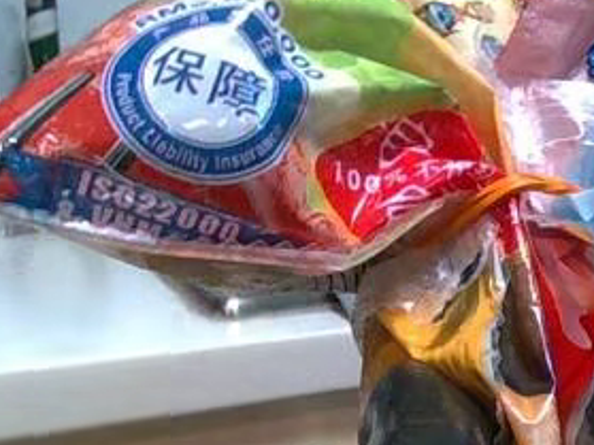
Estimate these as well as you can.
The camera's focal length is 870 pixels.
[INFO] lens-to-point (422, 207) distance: 9 centimeters
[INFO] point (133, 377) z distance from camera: 46 centimeters
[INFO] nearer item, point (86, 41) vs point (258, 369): point (86, 41)
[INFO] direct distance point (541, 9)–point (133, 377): 38 centimeters
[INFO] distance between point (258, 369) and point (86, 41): 40 centimeters
